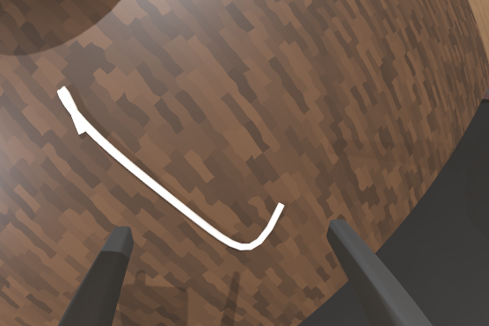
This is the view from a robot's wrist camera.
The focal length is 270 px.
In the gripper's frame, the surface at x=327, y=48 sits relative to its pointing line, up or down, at 7.3 centimetres up.
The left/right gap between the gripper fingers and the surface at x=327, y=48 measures 9.5 centimetres right.
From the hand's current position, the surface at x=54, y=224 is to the left.
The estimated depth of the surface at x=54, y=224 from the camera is 18.6 centimetres.
